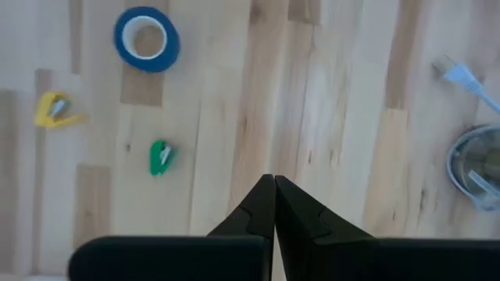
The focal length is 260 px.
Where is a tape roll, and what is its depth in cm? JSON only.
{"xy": [139, 16], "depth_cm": 25.3}
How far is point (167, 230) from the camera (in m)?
0.307
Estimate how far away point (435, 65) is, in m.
0.314
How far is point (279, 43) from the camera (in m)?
0.294
